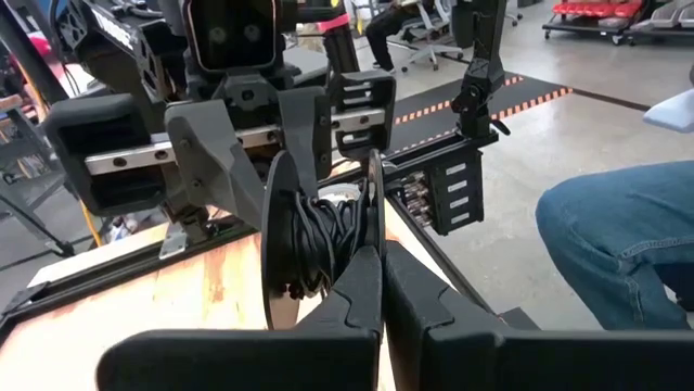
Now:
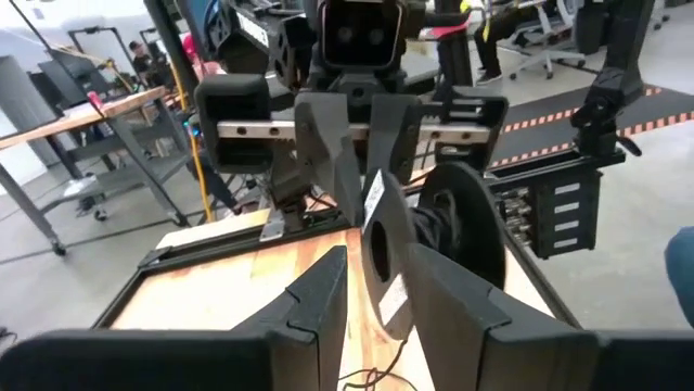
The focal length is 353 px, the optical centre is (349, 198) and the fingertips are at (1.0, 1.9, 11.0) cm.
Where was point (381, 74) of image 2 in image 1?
[267, 72]
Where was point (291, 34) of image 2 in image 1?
[152, 42]
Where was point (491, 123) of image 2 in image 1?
[384, 103]
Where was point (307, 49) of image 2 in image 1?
[178, 57]
